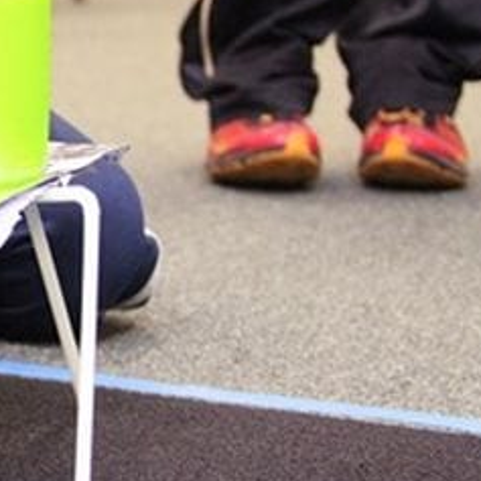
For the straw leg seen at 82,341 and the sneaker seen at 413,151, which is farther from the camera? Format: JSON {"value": "sneaker"}
